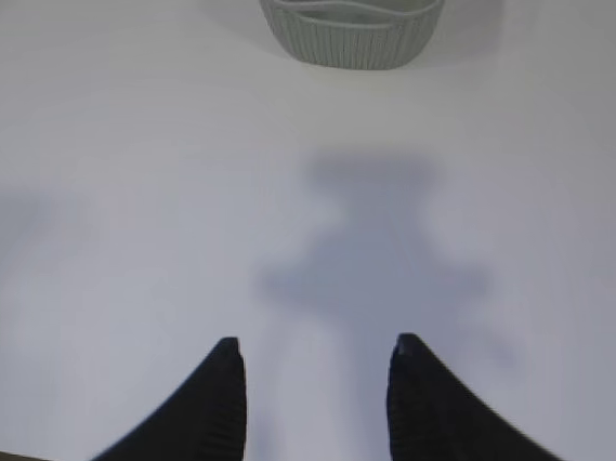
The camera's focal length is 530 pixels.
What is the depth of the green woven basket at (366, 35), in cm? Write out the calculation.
Real size ≈ 12.9 cm
Edges: (274, 34), (431, 34)
Size in the image = 431 - 274 = 157 px
Depth = focal length × real size / size in the image = 530 × 12.9 / 157 = 43.5 cm
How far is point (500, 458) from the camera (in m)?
0.072
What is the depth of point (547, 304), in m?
0.413
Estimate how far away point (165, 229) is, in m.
0.441
